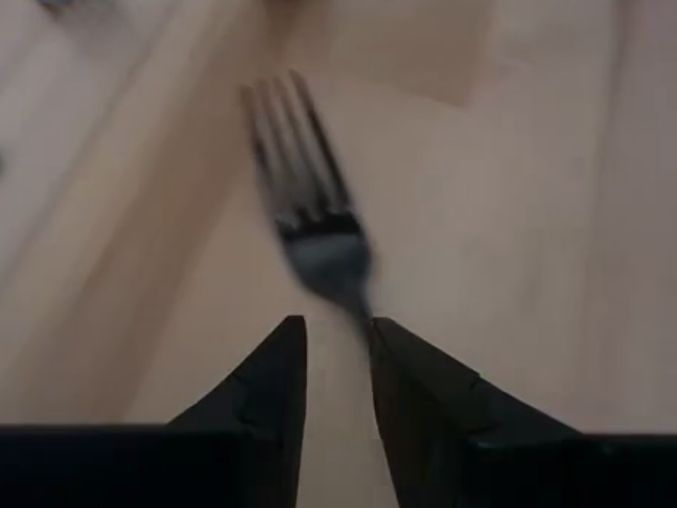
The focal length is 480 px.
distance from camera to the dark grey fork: 0.146 m
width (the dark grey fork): 0.025 m
